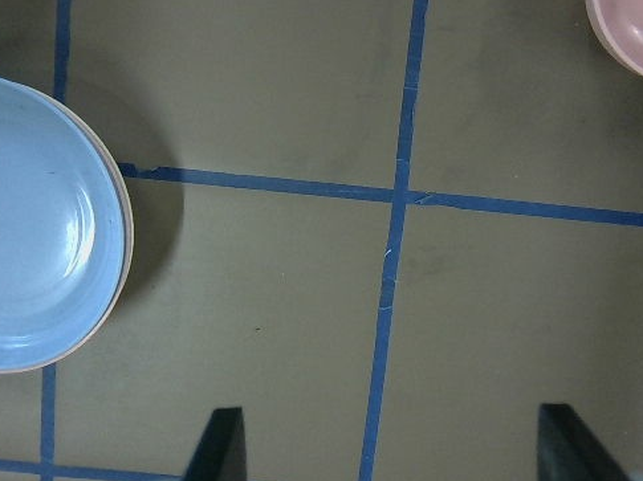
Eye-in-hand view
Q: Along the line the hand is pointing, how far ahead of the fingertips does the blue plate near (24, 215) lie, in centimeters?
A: 27.7 centimetres
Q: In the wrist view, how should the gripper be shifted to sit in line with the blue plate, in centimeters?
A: 23.7 centimetres to the left, then 2.3 centimetres up
